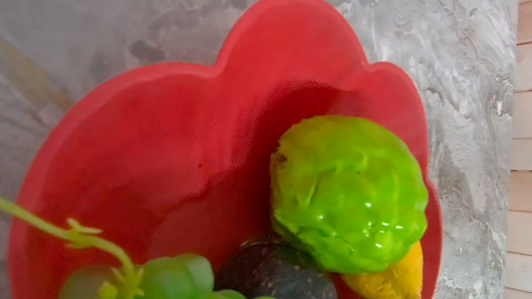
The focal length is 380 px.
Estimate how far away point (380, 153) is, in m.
0.164
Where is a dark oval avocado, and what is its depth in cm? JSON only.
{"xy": [266, 268], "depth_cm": 15.8}
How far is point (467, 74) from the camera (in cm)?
40.4
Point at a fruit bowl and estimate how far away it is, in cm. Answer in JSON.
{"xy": [149, 163], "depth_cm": 13.5}
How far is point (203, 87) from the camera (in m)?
0.120
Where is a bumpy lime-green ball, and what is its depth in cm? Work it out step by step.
Pixel: (349, 189)
Edges: (272, 194), (427, 194)
Size in the image = 427 − 272 = 155 px
Physical size ≈ 7.0 cm
Distance from the camera = focal length × physical size / size in the image = 380 × 7.0 / 155 = 17.2 cm
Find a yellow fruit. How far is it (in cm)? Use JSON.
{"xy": [390, 287], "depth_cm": 21.1}
